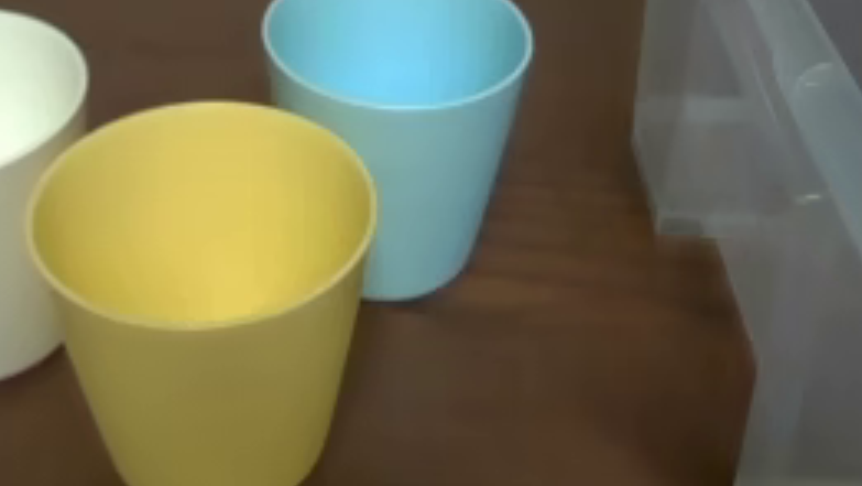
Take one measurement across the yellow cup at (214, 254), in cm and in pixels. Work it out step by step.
True span ≈ 10.0 cm
Endpoints: (162, 111), (298, 484)
Span in the image = √((298 − 162)² + (484 − 111)²) = 397 px
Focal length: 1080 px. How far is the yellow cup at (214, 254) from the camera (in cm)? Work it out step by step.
Distance = focal length × true span / span in the image = 1080 × 10.0 / 397 = 27.2 cm
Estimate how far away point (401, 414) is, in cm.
29.9
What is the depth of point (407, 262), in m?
0.320
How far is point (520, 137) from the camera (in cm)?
40.6
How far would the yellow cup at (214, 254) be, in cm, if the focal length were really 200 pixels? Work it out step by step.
Distance = focal length × true span / span in the image = 200 × 10.0 / 397 = 5.0 cm
